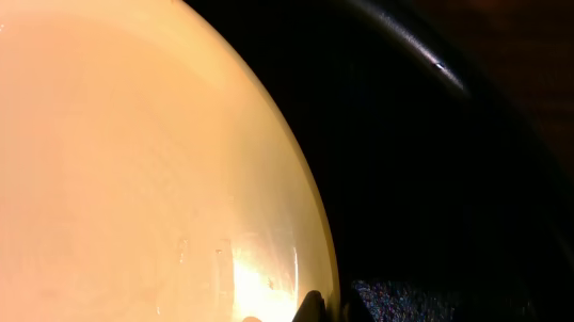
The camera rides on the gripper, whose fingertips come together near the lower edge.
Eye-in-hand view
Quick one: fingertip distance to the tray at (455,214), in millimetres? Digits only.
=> 48
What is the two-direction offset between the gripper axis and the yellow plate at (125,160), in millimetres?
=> left 61 / up 35
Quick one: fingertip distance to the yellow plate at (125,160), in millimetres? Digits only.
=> 76
